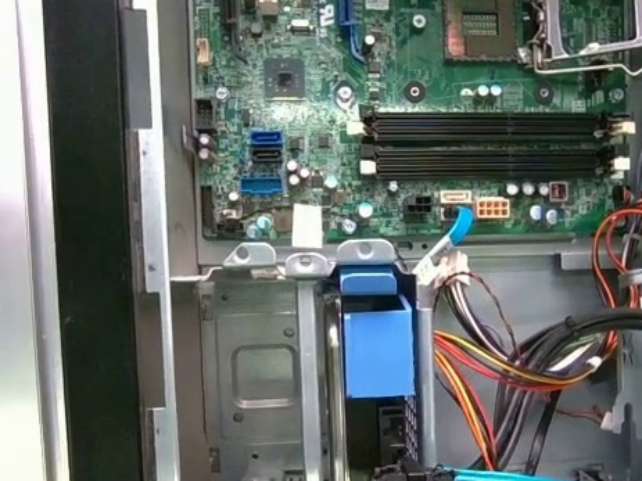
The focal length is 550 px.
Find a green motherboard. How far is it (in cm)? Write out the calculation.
Location: (336, 61)
Edges: (196, 99), (624, 99)
Size in the image = 624 - 196 = 428 px
Physical size ≈ 23.9 cm
Distance from the camera = focal length × physical size / size in the image = 550 × 23.9 / 428 = 30.7 cm
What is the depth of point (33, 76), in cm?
30.0
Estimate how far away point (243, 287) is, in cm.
31.1
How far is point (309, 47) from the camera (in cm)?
29.6
